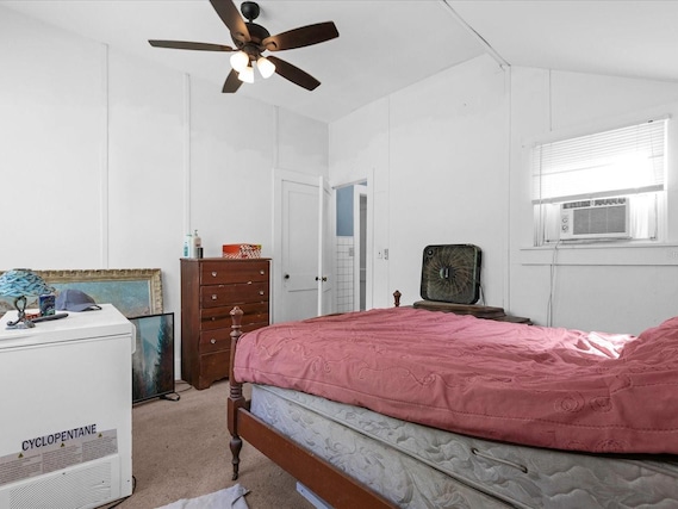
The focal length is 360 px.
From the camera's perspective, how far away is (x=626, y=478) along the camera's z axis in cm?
86

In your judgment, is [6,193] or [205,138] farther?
[205,138]

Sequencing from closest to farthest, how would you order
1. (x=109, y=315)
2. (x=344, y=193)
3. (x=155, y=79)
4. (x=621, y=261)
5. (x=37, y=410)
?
1. (x=37, y=410)
2. (x=109, y=315)
3. (x=621, y=261)
4. (x=155, y=79)
5. (x=344, y=193)

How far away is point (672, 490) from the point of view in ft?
2.66

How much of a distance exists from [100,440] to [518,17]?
3377 mm

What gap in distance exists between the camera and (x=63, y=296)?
2.27 metres

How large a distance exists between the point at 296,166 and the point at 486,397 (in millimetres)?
4041

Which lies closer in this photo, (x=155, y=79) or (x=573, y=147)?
(x=573, y=147)

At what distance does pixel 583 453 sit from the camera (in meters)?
0.92

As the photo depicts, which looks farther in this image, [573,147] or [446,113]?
[446,113]

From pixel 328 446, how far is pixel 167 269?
276 cm

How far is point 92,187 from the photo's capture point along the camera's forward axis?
124 inches

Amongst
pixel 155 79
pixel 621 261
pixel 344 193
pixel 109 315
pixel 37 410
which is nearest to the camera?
pixel 37 410

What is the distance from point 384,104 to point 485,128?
4.47 feet

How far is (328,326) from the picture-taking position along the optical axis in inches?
83.8

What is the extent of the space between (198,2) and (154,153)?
1.47 meters

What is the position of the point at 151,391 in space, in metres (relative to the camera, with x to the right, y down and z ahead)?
(-1.66, 1.21, 3.13)

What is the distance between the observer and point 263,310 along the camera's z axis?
3.85 meters

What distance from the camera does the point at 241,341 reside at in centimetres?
199

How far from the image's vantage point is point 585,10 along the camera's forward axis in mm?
1926

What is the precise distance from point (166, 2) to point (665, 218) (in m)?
3.80

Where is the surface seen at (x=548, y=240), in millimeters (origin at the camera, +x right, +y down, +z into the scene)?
(1702, -116, 2950)

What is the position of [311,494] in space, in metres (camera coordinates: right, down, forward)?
(-0.14, 1.18, 1.76)
